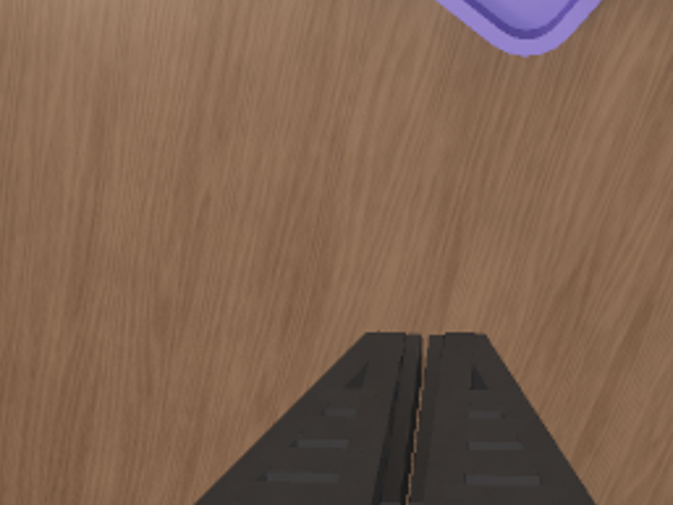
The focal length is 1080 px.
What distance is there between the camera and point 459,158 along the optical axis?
1.442ft

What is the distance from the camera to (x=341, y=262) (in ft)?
1.55

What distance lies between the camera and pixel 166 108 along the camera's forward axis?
0.45 metres

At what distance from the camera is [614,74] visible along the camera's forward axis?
0.41 m

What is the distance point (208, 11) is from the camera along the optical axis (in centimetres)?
42.7

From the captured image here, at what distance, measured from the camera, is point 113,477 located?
0.56 meters

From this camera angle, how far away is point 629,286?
45.6cm

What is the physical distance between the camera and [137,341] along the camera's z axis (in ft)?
1.68

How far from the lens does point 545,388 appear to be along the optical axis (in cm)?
48.9

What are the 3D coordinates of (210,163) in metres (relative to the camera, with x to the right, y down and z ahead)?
(-0.051, -0.037, 0.460)
